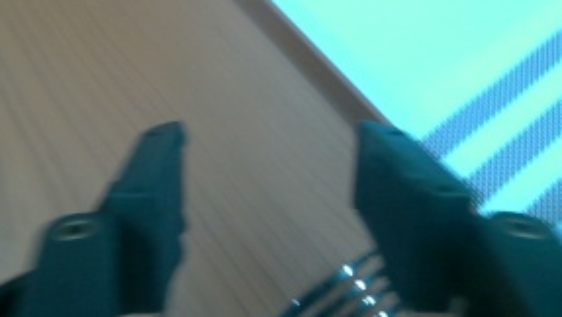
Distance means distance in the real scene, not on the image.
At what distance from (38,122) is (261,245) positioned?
4.14 inches

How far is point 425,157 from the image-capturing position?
0.085 metres

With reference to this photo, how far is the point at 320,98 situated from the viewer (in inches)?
7.34

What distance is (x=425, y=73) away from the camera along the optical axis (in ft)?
0.652

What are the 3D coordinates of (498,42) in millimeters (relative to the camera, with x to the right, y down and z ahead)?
(101, -55, 208)

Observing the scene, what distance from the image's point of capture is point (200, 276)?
0.155 meters

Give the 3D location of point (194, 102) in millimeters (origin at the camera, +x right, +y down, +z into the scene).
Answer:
(-37, -24, 179)

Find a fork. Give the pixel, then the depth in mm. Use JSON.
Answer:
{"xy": [327, 316], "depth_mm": 156}

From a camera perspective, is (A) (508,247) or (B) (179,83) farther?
(B) (179,83)

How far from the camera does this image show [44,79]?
174 mm

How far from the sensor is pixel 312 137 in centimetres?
17.9

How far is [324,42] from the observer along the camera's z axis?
19.9 centimetres

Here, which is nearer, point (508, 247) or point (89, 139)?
point (508, 247)

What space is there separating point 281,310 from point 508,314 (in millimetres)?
105

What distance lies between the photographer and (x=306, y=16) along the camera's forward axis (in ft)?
0.665

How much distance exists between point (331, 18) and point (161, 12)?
8.2 centimetres

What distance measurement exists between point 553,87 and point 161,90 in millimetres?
174

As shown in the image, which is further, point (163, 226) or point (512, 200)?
point (512, 200)
